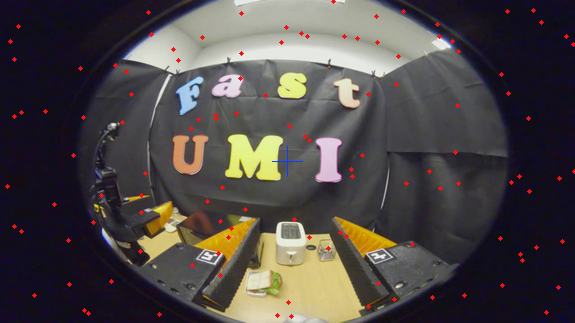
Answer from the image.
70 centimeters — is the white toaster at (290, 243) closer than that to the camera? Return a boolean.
True
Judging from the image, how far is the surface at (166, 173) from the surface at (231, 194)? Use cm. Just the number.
58.6
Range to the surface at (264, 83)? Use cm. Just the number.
83.1
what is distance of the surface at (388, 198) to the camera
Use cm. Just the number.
78.2
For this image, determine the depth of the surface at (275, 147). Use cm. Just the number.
86.0
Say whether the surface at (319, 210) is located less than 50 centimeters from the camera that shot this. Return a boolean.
False
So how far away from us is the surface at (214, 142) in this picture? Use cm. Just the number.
84.0
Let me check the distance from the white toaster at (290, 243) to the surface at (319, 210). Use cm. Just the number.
44.6
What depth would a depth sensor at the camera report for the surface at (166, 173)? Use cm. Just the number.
81.1
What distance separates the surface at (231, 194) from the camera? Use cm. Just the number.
84.9
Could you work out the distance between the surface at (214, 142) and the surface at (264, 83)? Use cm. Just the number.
56.3
